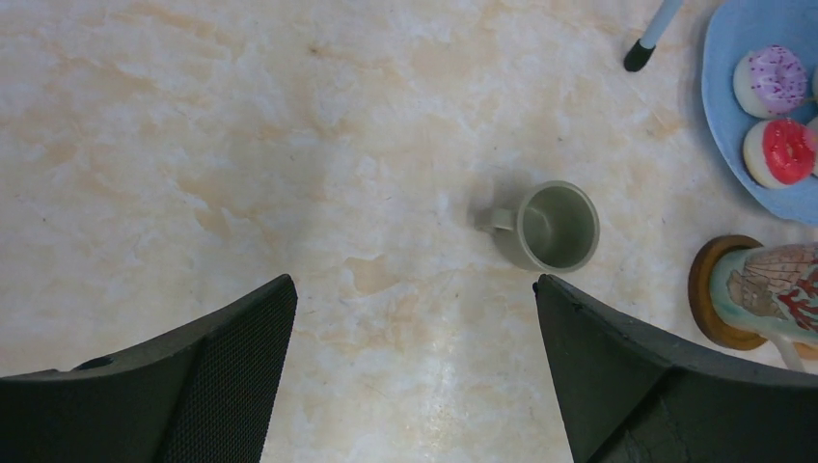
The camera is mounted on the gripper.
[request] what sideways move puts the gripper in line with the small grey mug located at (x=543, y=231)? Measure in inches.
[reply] Right: 4.1 in.
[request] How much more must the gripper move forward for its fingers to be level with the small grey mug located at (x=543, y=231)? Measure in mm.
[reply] 137 mm.
